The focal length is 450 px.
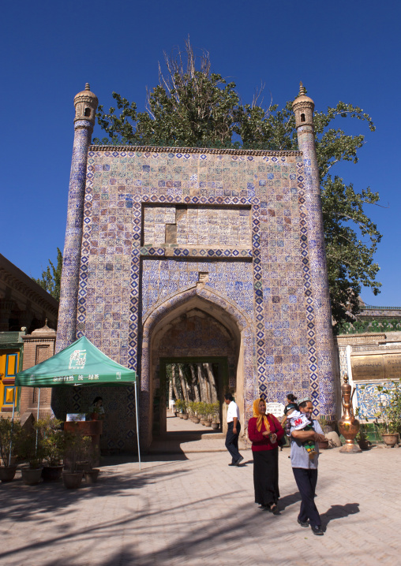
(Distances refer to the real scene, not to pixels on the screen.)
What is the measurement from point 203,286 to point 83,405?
4.01m

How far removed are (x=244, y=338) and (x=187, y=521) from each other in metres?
6.66

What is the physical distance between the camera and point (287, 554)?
392cm

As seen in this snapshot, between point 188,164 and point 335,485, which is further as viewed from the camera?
point 188,164

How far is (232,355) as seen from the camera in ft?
42.6

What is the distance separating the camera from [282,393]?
35.9 feet

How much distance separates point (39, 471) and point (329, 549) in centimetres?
477

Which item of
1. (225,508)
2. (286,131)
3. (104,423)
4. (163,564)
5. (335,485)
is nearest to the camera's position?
(163,564)

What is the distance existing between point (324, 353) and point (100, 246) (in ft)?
20.1

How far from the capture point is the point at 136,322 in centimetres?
1092

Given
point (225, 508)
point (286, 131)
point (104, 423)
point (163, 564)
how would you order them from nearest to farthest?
point (163, 564) → point (225, 508) → point (104, 423) → point (286, 131)

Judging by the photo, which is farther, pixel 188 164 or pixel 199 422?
pixel 199 422

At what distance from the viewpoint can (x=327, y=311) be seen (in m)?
11.4

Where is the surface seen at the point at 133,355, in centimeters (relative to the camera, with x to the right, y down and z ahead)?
(-158, 171, 1077)

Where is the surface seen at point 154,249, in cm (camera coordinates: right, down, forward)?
(-117, -85, 1148)

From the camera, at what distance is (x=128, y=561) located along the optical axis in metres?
3.78

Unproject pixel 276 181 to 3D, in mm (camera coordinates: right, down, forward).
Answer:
(2055, -2736, 12258)

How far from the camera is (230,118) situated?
2108 centimetres

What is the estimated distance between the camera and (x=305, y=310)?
11.5 meters

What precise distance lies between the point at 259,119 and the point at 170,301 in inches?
495

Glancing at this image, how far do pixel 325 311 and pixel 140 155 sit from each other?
6301 millimetres

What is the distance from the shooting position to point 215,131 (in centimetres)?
2098
